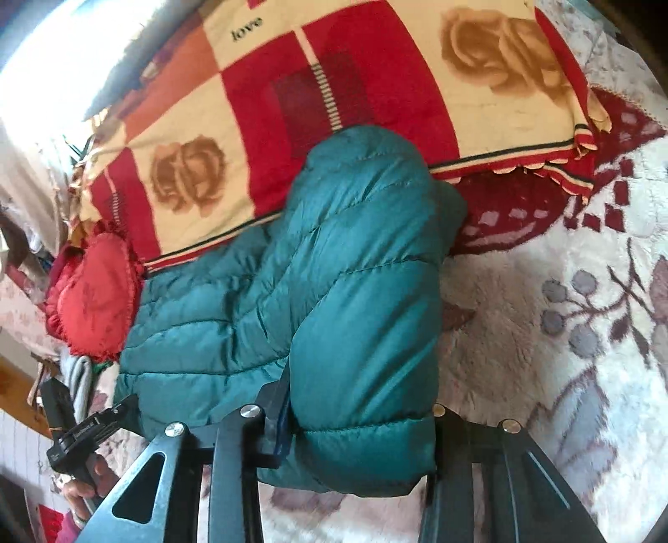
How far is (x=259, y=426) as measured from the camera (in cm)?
7.2

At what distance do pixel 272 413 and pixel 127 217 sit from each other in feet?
1.991

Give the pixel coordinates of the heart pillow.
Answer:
(96, 293)

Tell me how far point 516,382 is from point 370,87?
1.093ft

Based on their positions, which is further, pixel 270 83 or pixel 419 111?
pixel 270 83

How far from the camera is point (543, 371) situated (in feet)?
0.386

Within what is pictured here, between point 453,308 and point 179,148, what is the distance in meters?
0.471

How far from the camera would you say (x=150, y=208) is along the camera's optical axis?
404 mm

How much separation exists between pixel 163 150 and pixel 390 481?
535mm

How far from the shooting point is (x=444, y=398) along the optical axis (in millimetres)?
142

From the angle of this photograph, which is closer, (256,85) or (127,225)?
(256,85)

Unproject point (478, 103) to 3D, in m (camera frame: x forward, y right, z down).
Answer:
(0.197, 0.160, -0.217)

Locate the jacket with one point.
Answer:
(292, 272)

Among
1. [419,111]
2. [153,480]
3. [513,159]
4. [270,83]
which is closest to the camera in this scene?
[153,480]

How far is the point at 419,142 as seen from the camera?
0.246 meters

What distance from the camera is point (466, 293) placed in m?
0.183

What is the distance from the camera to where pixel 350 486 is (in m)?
0.071

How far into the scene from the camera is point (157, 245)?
1.422 feet

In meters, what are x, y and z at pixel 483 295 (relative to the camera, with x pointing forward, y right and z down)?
(0.174, 0.112, -0.001)
